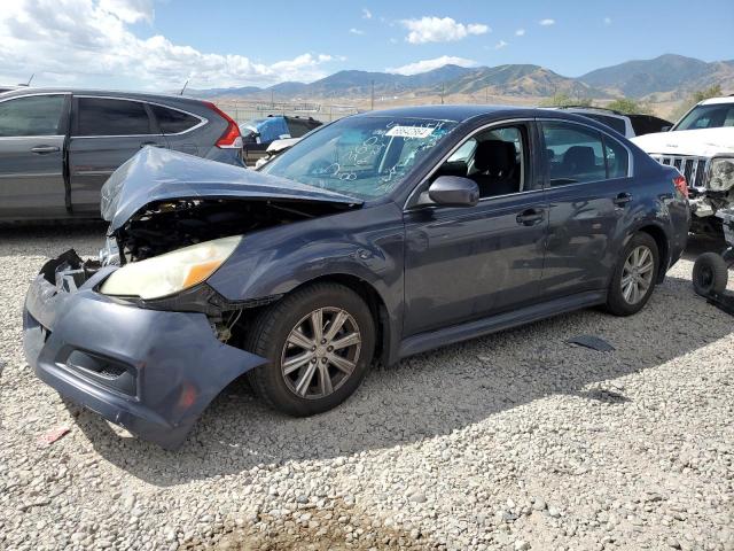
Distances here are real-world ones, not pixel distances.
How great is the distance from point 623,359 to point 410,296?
179 centimetres

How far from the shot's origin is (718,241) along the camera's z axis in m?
8.21

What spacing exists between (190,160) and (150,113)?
4265mm

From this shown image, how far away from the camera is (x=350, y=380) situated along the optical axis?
3371 mm

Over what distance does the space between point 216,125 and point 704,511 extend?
663 centimetres

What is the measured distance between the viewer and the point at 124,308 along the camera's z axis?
279cm

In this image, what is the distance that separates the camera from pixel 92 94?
7.04m

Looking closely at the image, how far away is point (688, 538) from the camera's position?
2.52 meters

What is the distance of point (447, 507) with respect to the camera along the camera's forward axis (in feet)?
8.67

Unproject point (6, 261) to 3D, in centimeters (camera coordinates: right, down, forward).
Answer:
(-376, -15, 637)

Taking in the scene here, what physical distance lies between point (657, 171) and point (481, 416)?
9.63ft

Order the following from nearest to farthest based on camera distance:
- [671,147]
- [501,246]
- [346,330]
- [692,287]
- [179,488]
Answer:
[179,488]
[346,330]
[501,246]
[692,287]
[671,147]

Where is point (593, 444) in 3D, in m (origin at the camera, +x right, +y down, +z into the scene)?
(1.17, 0.88, 3.17)

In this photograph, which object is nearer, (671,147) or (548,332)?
(548,332)

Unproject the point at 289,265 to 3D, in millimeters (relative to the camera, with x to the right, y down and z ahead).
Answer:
(-382, -48, 3014)

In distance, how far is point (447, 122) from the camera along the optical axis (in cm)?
392

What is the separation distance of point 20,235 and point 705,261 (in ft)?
25.1

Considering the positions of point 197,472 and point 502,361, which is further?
point 502,361

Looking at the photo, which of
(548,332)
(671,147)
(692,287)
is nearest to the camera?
(548,332)

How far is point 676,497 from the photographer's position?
278 centimetres

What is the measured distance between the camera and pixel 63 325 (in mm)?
2891

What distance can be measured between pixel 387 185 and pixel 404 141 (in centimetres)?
49

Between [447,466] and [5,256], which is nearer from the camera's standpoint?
[447,466]
